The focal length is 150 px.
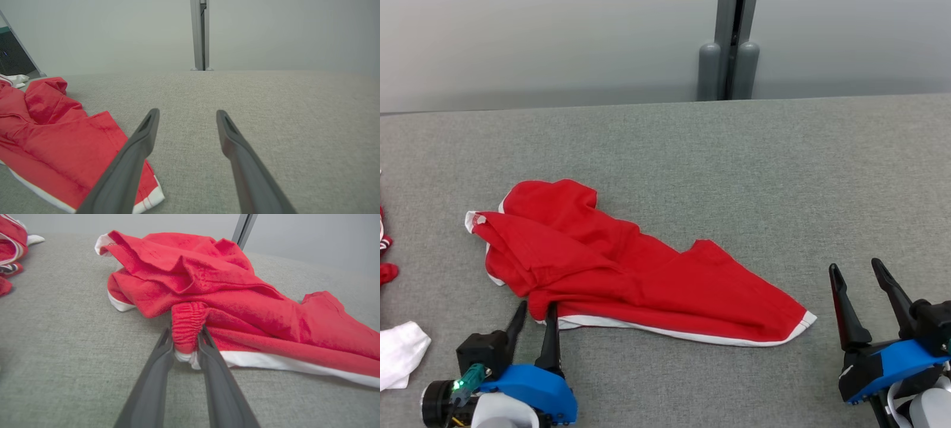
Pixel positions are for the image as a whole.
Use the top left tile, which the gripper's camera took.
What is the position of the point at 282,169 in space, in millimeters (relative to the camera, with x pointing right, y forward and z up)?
(93, 143, -65)

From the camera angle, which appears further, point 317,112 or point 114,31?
point 114,31

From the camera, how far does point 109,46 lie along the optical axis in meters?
0.67

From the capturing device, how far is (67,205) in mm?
124

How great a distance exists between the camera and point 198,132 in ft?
0.62

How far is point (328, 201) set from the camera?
0.12 metres

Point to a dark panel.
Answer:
[12, 59]

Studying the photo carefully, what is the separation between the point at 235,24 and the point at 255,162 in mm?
589

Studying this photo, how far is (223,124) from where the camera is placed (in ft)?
0.30

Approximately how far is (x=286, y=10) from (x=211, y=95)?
1.567 feet

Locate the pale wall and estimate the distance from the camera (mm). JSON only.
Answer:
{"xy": [103, 35], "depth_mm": 643}

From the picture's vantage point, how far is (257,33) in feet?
1.77

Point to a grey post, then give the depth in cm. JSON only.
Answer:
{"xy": [198, 35], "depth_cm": 59.0}

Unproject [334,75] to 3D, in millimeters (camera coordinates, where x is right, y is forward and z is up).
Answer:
(303, 290, 60)

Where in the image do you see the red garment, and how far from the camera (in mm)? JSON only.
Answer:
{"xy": [59, 139], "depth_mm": 168}

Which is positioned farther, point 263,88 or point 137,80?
point 137,80

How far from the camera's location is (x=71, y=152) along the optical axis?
0.16 m

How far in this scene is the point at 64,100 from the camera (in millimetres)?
234

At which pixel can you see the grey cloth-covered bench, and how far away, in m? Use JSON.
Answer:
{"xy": [282, 104], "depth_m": 0.223}

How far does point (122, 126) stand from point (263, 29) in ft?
1.89

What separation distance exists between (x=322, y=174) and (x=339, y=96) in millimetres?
170
